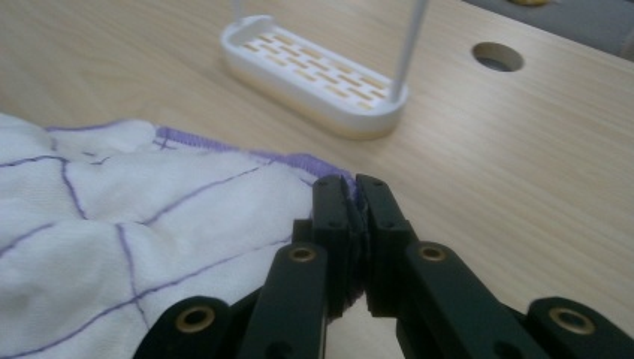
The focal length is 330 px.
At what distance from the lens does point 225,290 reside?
107 mm

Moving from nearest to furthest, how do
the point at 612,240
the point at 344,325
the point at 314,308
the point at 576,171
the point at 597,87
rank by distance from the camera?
the point at 314,308, the point at 344,325, the point at 612,240, the point at 576,171, the point at 597,87

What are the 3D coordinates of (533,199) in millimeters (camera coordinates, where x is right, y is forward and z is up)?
(145, 215, -14)

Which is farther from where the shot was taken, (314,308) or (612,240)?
(612,240)

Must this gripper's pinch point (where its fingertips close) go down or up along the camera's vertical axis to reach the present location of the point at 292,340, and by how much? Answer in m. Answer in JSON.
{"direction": "down", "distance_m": 0.018}

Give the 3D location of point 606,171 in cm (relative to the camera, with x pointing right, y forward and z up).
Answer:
(20.8, 23.2, 0.6)

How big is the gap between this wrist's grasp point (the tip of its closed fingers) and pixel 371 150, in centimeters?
13.0

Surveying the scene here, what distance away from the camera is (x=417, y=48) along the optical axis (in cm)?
31.5

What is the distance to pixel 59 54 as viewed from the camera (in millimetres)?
288

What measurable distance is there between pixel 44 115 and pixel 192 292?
9.10 inches

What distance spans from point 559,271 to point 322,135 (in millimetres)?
170

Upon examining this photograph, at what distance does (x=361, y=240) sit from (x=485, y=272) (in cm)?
13.7

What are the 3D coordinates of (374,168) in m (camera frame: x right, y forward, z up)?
(0.040, 0.226, 0.008)

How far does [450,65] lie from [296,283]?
299mm

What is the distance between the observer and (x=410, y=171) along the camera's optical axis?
0.741ft

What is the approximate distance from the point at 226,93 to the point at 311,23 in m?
0.132

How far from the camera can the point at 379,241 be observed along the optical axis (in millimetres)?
76

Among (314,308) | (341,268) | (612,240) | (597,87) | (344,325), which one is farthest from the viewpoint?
(597,87)

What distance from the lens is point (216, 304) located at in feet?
0.191

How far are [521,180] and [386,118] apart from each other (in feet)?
0.338

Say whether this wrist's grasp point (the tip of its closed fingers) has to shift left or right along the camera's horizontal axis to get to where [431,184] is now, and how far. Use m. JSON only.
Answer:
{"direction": "right", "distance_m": 0.069}

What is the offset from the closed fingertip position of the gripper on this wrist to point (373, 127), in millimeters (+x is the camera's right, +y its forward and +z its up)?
(31, 116, 43)

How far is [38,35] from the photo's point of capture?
0.303 m

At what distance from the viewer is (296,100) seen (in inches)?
9.72

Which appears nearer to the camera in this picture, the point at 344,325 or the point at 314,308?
the point at 314,308

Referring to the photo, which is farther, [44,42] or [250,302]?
[44,42]

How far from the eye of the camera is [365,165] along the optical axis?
227mm
